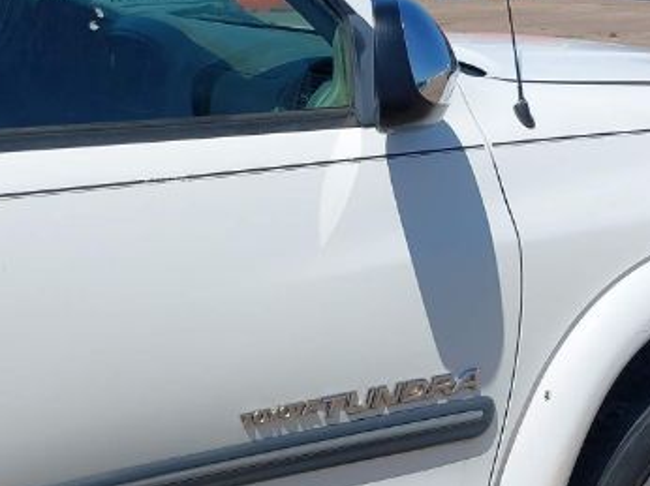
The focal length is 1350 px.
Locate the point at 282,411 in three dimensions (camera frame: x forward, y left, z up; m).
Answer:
(2.31, 0.07, -0.29)

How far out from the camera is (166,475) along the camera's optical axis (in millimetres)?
2209

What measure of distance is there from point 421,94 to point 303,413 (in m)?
0.58

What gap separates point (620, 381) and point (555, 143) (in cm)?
56

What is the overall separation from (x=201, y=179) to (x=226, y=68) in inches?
13.1

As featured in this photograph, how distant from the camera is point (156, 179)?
85.1 inches

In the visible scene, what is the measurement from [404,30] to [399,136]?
201 mm

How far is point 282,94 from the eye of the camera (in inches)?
96.5

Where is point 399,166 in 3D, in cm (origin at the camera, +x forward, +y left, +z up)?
(240, -13, 13)

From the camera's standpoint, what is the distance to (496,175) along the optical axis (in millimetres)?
2511

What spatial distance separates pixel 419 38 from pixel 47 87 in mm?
629

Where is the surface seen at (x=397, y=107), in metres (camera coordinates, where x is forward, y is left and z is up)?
(2.33, -0.12, 0.23)

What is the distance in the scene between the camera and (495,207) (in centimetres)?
250

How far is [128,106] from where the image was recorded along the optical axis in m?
2.28

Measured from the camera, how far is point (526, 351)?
2.59 meters

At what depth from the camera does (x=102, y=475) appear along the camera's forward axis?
7.07 feet

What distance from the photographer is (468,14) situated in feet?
54.9

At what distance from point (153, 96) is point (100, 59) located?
137mm
